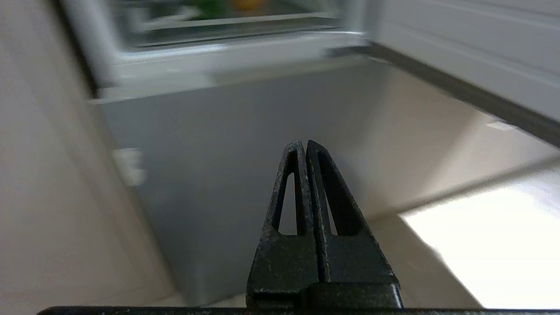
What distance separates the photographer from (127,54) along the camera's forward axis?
1.644 feet

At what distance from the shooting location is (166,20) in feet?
1.680

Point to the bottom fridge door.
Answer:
(227,166)

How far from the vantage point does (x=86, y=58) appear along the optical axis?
0.468 meters

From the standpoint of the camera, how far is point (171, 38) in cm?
53.1

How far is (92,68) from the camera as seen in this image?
1.577 ft
